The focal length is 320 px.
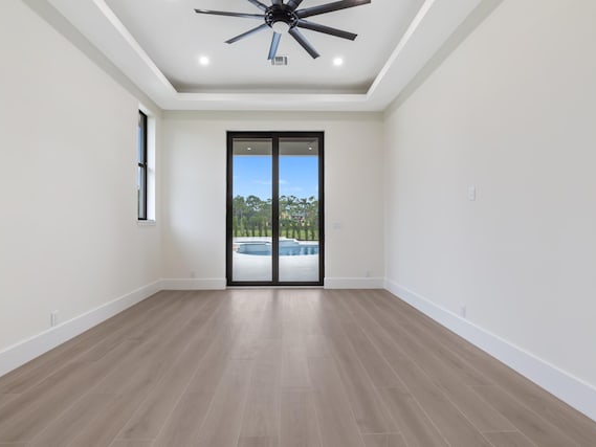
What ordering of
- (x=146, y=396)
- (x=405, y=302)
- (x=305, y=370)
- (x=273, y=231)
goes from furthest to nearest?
1. (x=273, y=231)
2. (x=405, y=302)
3. (x=305, y=370)
4. (x=146, y=396)

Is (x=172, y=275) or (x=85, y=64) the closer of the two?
(x=85, y=64)

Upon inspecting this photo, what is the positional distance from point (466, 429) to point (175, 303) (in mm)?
3541

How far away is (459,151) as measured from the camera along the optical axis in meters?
3.06

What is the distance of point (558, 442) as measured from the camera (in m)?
1.53

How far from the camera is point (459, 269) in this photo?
9.99 ft

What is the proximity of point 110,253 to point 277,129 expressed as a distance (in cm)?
305

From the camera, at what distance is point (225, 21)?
3287mm

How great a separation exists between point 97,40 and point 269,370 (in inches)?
135

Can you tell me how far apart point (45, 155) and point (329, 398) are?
9.19 feet

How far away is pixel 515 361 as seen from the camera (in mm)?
2282

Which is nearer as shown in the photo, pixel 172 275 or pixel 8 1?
pixel 8 1

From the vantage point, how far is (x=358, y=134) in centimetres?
522

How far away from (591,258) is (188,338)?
2911mm

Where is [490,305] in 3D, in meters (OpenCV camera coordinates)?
(1.53, 0.65, 2.60)

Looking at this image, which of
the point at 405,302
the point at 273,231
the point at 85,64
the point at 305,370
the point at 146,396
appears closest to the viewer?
the point at 146,396

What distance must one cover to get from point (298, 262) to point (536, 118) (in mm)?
3826

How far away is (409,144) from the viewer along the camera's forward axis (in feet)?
13.9

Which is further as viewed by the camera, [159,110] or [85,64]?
[159,110]

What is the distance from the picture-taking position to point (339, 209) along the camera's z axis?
5187mm

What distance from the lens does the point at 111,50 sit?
10.8 ft

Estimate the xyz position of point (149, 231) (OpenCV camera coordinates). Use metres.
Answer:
(-2.13, 0.12, 4.54)

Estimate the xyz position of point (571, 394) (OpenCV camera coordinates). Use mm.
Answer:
(1538, 962, 1853)
